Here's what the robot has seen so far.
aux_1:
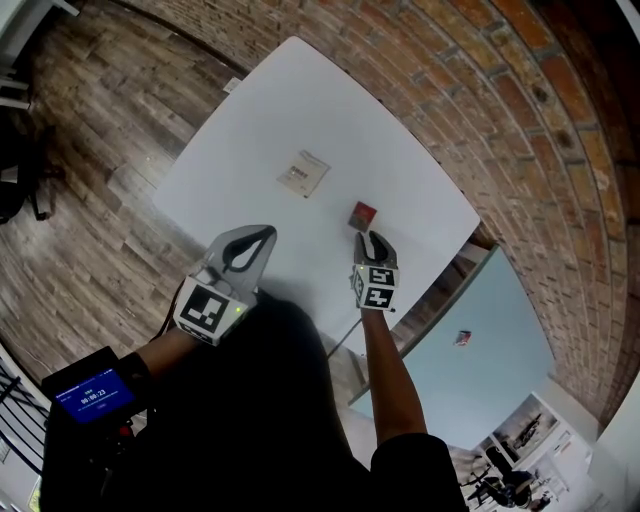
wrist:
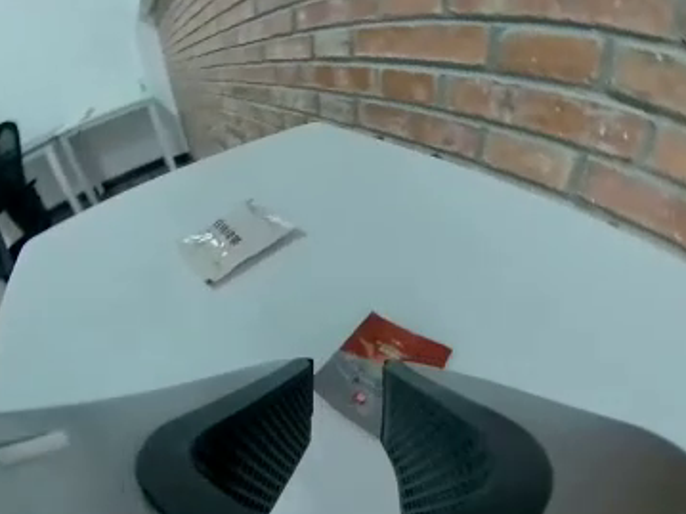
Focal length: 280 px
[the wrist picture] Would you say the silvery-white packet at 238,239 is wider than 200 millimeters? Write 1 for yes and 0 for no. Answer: 0
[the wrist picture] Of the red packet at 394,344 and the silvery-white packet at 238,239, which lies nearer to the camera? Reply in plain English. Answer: Going with the red packet.
